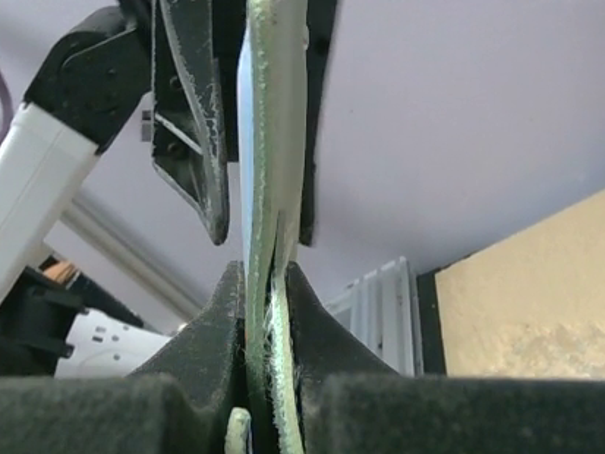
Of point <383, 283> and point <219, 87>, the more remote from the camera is point <383, 283>.
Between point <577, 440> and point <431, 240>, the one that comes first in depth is point <577, 440>.
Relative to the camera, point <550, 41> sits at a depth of 58.6 cm.
